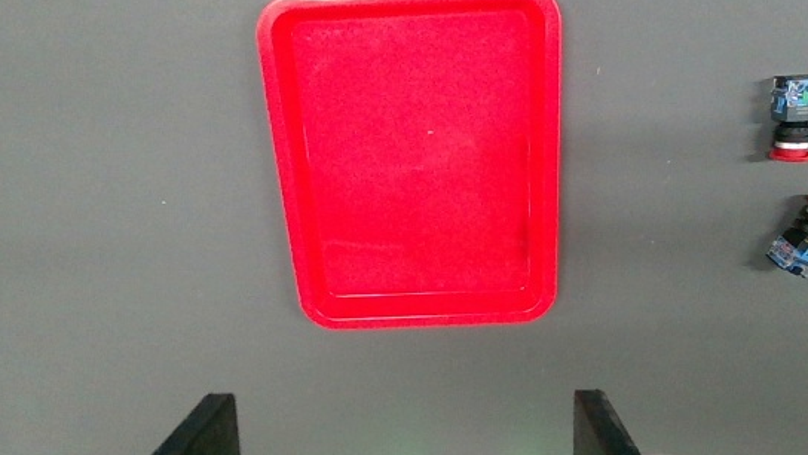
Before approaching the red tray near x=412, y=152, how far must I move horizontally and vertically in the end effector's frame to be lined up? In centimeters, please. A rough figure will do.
Left: 2 cm, then up: 8 cm
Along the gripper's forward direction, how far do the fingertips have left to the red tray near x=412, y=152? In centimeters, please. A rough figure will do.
Roughly 41 cm
